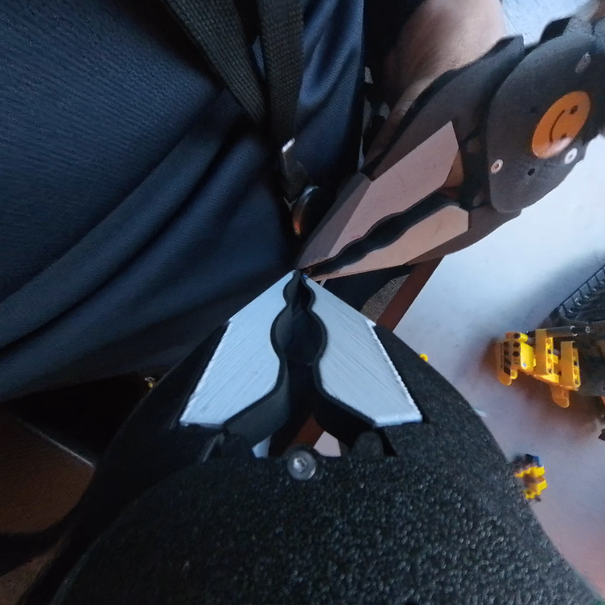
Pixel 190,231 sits 0.119 m from the camera.
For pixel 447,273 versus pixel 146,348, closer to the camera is pixel 146,348.
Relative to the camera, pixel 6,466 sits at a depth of 0.199 m.
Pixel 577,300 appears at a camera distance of 0.247 m.
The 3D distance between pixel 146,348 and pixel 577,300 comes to 0.375 m.
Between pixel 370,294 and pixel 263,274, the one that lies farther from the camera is pixel 370,294.
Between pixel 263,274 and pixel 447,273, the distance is 0.159 m.
